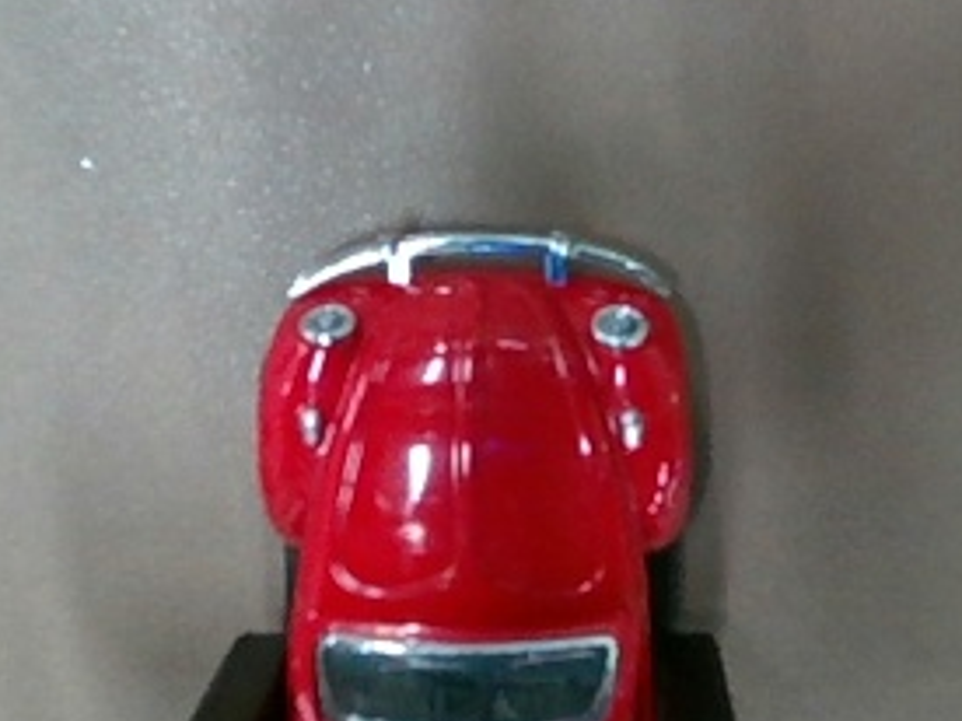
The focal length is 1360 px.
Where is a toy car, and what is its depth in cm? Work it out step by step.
Position in the image: (470, 397)
Opposite edges: (288, 624), (652, 624)
Apparent size = 652 - 288 = 364 px
Actual size ≈ 3.6 cm
Distance from the camera = focal length * actual size / apparent size = 1360 * 3.6 / 364 = 13.5 cm
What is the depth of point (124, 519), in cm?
16.2
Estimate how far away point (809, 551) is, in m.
0.16
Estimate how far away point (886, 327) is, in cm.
16.0
